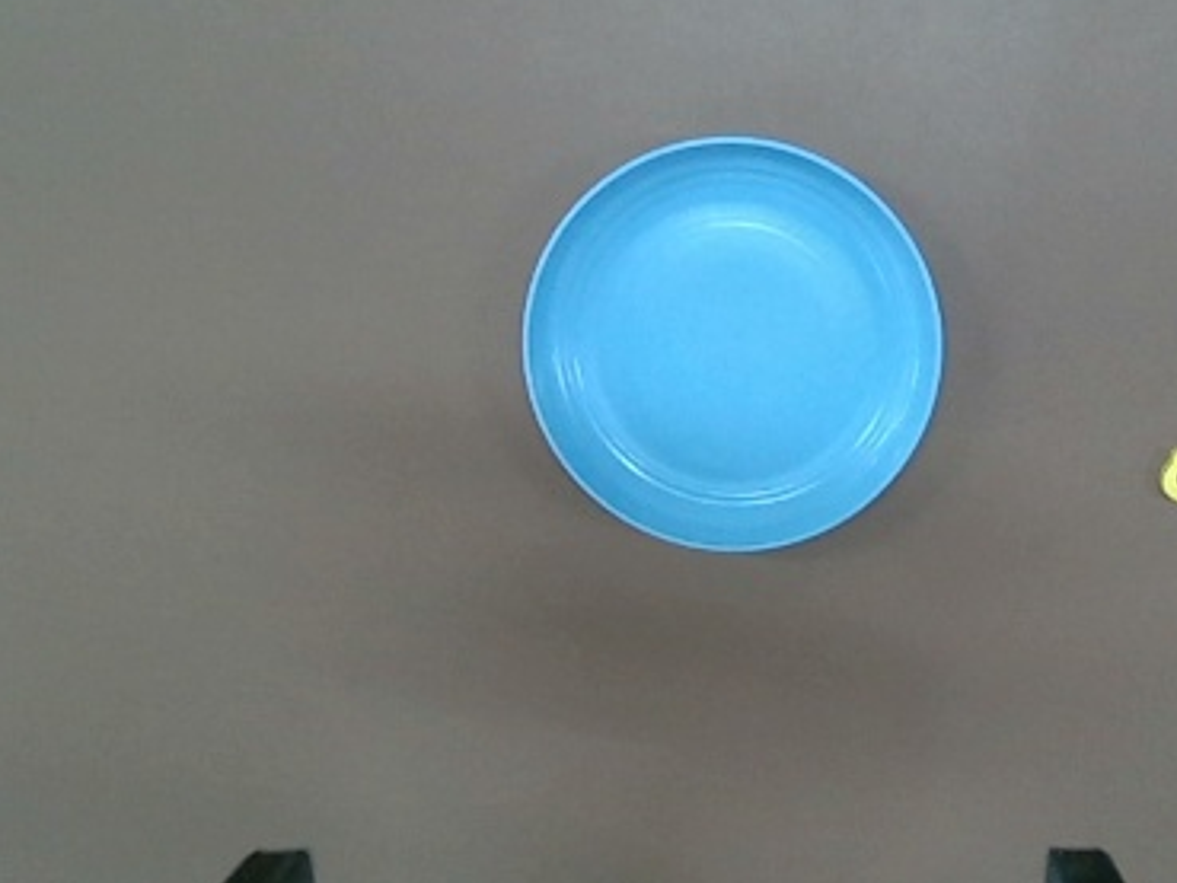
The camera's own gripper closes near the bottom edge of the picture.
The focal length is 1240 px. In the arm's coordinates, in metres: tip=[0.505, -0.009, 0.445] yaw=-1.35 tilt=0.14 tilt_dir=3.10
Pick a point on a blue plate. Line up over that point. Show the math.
Blue plate: at (735, 329)
Going straight down, the gripper lands at: (774, 331)
Offset right in the picture ~ -0.019 m
Offset up in the picture ~ 0.001 m
Picture right, in the arm's axes = (cos(yaw), sin(yaw)) = (cos(-1.35), sin(-1.35)) = (0.219, -0.976)
Picture up, in the arm's axes = (-sin(yaw), cos(yaw)) = (0.976, 0.219)
Move = offset right * picture right + offset up * picture up = -0.019 * (0.219, -0.976) + 0.001 * (0.976, 0.219) = (-0.003, 0.019) m
Goal = tip + move = (0.505, -0.009) + (-0.003, 0.019) = (0.502, 0.010) m
Distance to move = sqrt((-0.003)**2 + 0.019**2) = 0.019 m
Already lined up (within 0.02 m)? 0.019 < 0.02, so yes
